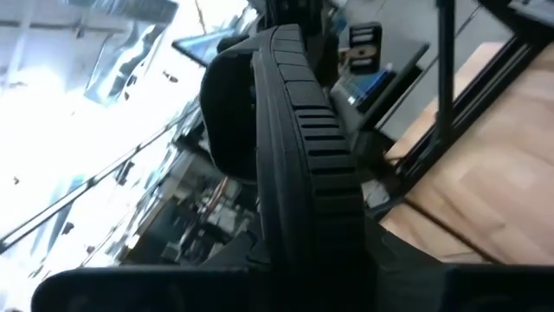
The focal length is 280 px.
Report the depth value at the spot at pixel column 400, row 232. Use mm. Roughly 556 mm.
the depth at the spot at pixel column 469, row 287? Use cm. Roughly 3.5 cm.
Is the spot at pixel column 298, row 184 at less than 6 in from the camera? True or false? True.
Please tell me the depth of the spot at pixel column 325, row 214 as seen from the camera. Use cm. Roughly 6.5 cm.
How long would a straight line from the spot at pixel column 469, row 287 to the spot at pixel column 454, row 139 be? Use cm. Roughly 61.3 cm.
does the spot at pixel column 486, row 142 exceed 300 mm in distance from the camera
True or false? True.
